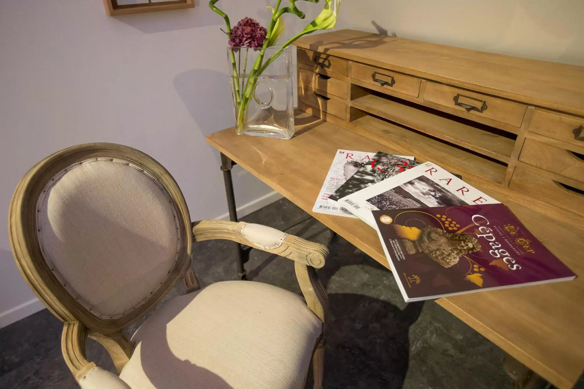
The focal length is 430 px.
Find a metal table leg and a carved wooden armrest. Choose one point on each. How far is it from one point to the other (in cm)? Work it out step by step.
Metal table leg: at (232, 211), depth ~ 142.0 cm
Carved wooden armrest: at (279, 248), depth ~ 97.2 cm
Offset in the image plane ~ 18.0 cm
Depth offset = 142.0 - 97.2 = 44.8 cm
Straight-line distance = sqrt(offset in the image plane**2 + depth offset**2) = sqrt(18.0**2 + 44.8**2) = 48.3 cm
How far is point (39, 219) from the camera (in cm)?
80.9
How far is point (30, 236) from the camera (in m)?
0.787
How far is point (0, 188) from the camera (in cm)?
132.0
